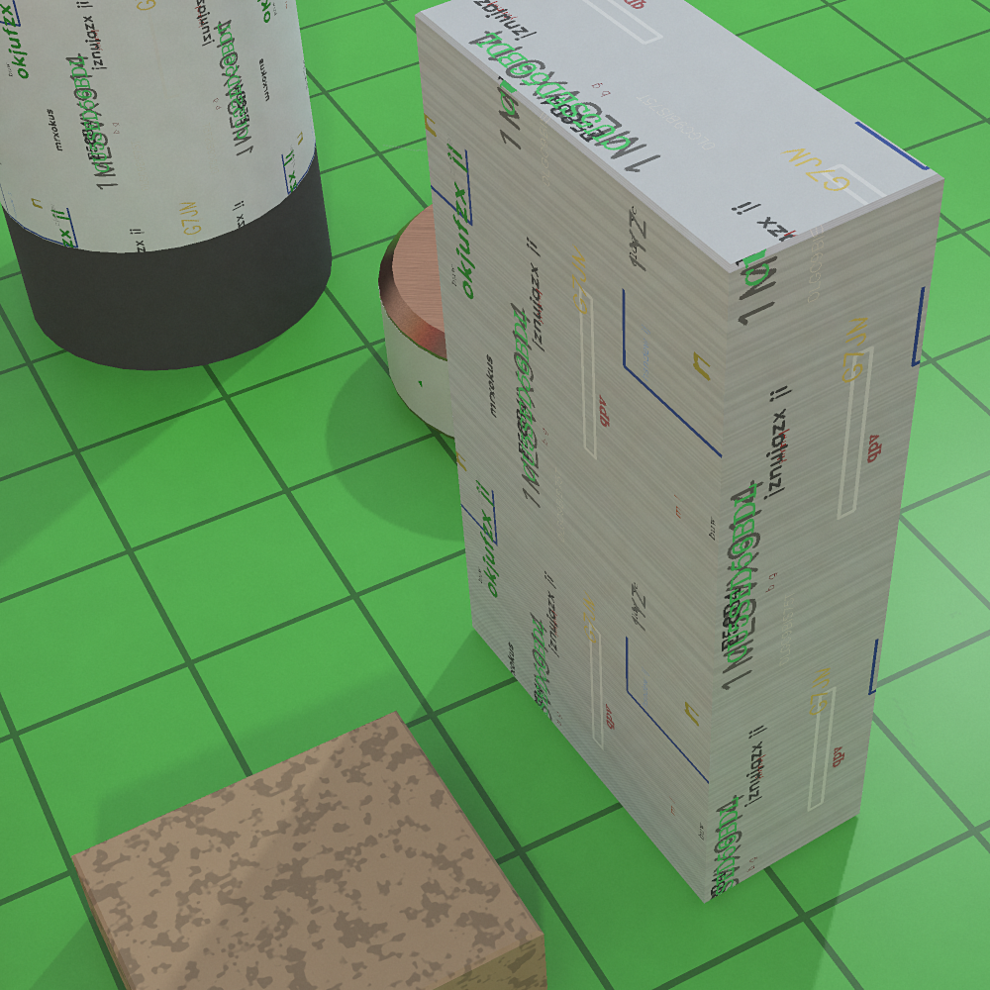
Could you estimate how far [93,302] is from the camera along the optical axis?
0.495 metres

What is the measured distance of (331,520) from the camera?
0.462 meters

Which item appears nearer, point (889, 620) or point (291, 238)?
point (889, 620)

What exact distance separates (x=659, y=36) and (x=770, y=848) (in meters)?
0.165

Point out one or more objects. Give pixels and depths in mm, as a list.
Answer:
- box [677,403]: 296 mm

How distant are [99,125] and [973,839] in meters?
0.263

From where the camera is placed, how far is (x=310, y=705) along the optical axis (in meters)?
0.419

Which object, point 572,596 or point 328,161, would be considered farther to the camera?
point 328,161

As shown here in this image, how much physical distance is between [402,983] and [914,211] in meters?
0.168

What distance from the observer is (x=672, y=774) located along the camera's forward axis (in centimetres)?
36.1

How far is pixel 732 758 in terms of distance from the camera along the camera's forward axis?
34.7cm

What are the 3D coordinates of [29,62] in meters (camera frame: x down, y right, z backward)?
(-0.104, -0.112, -0.445)

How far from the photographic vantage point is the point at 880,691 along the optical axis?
0.413 m

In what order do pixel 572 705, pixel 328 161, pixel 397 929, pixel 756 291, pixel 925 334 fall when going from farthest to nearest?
pixel 328 161
pixel 925 334
pixel 572 705
pixel 397 929
pixel 756 291

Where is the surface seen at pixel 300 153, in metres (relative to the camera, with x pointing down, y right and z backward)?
(-0.091, -0.052, -0.496)

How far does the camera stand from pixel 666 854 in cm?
38.2

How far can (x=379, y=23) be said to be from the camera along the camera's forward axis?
637 mm

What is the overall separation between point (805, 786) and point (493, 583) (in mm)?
83
